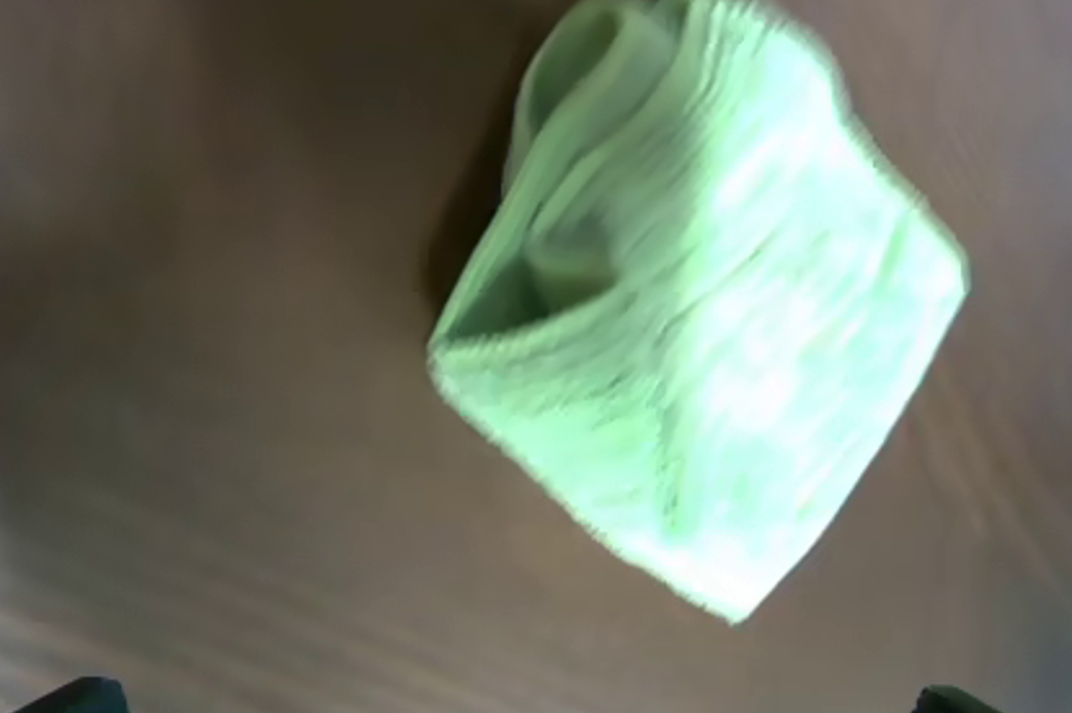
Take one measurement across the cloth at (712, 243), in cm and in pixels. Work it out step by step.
Physical size ≈ 11.9 cm
Endpoints: (548, 491), (831, 65)
Size in pixels = √((831 − 548)² + (491 − 65)²) = 511 px
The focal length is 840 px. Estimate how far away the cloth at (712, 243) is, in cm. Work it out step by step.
Distance = focal length × physical size ÷ size in pixels = 840 × 11.9 ÷ 511 = 19.6 cm
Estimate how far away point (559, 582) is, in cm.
24.3
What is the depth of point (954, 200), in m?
0.318
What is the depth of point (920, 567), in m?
0.369
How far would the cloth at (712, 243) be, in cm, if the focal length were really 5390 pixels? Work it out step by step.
Distance = focal length × physical size ÷ size in pixels = 5390 × 11.9 ÷ 511 = 125.5 cm
